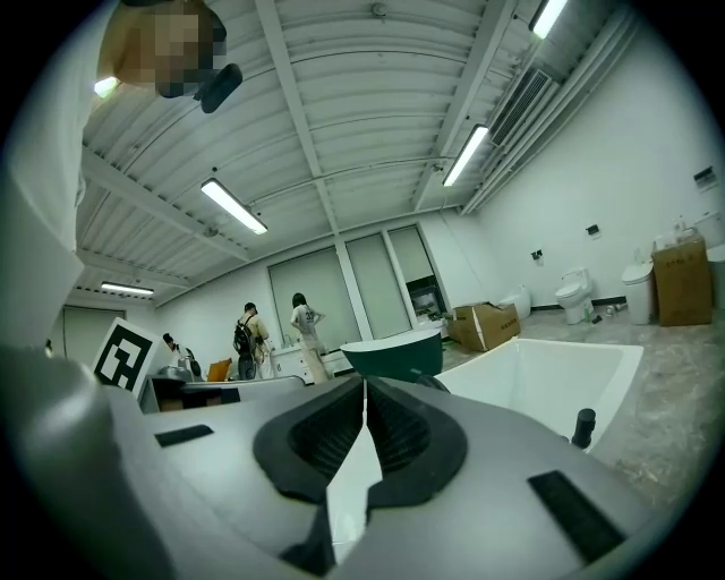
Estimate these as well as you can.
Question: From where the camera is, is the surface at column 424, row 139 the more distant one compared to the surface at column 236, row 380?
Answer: no

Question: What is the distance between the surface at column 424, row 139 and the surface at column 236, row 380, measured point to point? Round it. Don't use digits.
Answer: four hundred sixty-eight centimetres

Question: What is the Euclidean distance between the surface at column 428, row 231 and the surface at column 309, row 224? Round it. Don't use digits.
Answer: two hundred fifty-one centimetres

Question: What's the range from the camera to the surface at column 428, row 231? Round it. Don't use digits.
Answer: three hundred fifty-four centimetres

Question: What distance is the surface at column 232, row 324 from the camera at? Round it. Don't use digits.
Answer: three hundred thirteen centimetres

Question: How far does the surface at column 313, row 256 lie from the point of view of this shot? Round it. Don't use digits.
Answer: three hundred fifty centimetres

